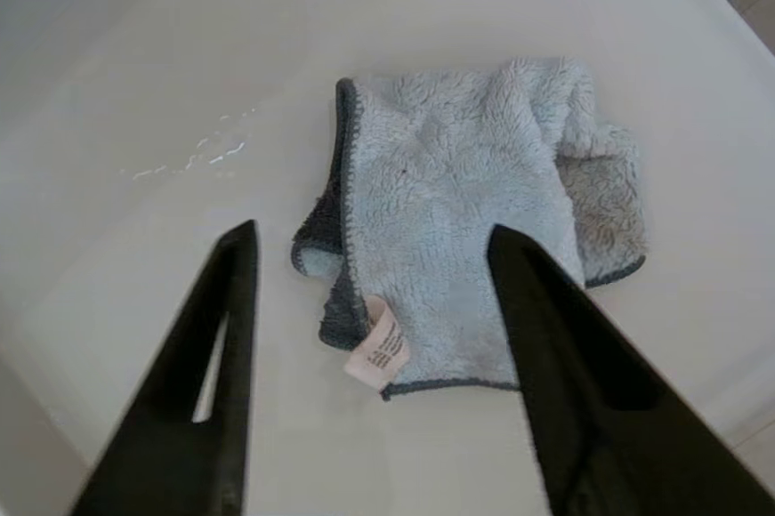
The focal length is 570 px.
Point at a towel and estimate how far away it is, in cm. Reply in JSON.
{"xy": [468, 227], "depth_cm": 21.6}
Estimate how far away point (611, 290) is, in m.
0.259
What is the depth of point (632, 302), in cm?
25.7
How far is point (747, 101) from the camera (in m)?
0.246
